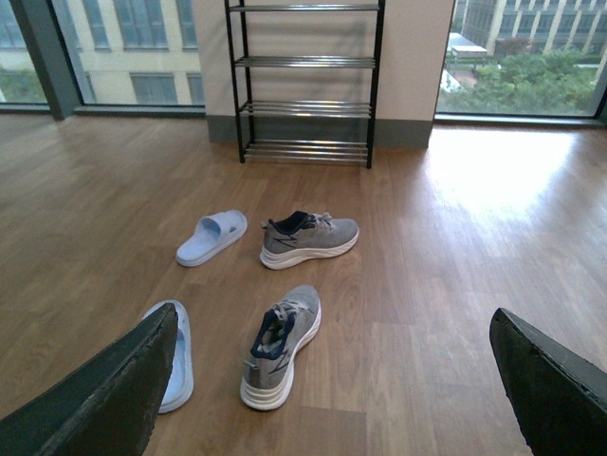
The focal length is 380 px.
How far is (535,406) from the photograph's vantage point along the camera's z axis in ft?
0.27

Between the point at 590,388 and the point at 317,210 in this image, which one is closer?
the point at 590,388

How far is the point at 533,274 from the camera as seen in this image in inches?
35.93

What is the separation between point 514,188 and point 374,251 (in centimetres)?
66.8

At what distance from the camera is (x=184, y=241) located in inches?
40.55

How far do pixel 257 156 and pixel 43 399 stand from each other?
1526mm

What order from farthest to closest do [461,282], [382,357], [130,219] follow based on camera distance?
[130,219], [461,282], [382,357]

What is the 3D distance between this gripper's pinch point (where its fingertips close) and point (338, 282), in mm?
798

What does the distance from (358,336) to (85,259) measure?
27.87 inches

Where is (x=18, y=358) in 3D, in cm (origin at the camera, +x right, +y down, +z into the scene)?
(-53.3, 23.6, 70.0)

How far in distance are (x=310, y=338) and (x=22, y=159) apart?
1.50 metres

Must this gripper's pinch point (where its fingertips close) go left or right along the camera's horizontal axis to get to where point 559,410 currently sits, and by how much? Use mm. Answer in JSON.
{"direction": "right", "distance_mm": 44}

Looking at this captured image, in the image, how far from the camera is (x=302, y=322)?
2.156ft

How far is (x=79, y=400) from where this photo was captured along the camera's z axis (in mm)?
65

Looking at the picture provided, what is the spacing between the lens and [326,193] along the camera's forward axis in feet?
4.18

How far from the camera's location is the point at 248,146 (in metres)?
1.64

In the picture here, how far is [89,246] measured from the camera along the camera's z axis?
3.306 ft

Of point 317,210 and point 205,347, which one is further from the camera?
point 317,210

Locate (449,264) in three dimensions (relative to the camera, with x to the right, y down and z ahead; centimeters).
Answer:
(36.5, 8.0, 94.5)

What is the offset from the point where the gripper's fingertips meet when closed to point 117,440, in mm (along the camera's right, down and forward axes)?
(-45, 18, -27)

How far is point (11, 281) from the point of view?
887mm

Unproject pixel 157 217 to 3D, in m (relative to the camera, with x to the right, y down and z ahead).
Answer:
(-0.440, -0.047, 1.138)

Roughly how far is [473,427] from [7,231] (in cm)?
125.9

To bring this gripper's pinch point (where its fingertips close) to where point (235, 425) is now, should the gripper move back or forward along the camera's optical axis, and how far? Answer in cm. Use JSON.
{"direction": "forward", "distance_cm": 50.1}

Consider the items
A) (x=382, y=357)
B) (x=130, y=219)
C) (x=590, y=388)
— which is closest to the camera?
(x=590, y=388)

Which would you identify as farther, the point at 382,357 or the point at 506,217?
the point at 506,217

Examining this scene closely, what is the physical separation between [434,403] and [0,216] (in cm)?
130.4
